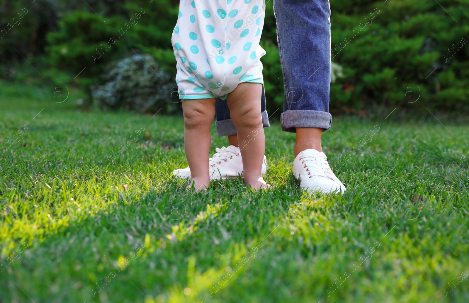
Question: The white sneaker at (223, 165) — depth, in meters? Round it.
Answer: 1.14 m.

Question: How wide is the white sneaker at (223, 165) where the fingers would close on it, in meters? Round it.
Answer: 0.08 m.

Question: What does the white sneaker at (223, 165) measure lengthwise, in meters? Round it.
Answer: 0.25 m.

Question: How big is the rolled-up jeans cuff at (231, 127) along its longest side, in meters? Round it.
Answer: 0.15 m.

